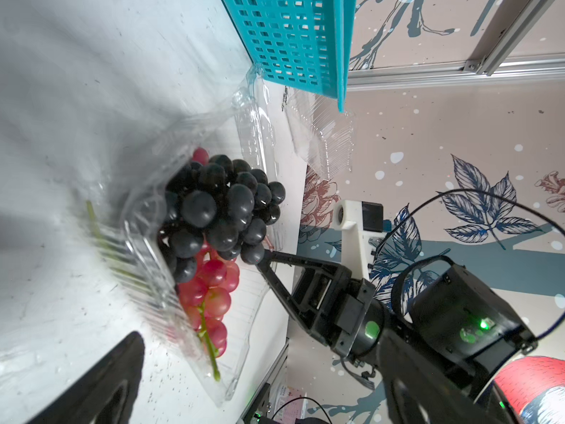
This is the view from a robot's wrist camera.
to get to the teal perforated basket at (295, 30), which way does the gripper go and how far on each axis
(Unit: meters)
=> Right by 0.031 meters / up by 0.119 meters / forward by 0.186 meters.
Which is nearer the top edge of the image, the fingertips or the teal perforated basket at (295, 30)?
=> The teal perforated basket at (295, 30).
